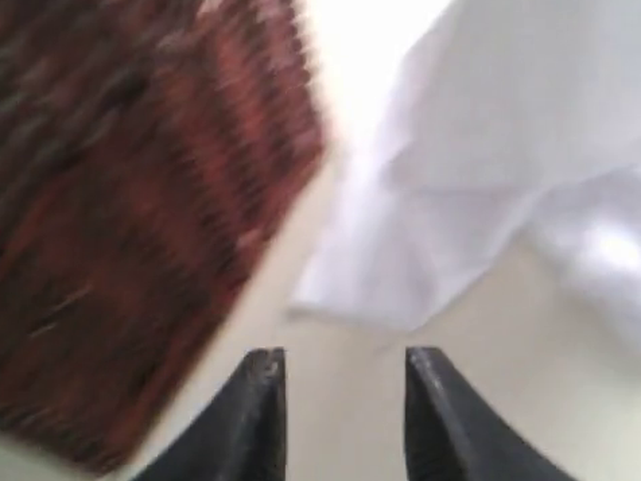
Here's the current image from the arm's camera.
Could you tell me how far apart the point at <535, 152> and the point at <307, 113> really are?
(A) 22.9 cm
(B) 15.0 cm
(B)

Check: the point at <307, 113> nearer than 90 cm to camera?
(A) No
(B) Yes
(B)

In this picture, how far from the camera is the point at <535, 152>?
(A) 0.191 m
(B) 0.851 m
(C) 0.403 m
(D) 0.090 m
(C)

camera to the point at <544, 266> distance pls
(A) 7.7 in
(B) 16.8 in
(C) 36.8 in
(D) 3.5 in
(B)

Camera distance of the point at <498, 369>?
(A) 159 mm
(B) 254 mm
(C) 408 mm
(C)

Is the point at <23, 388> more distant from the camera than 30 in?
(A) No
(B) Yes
(A)

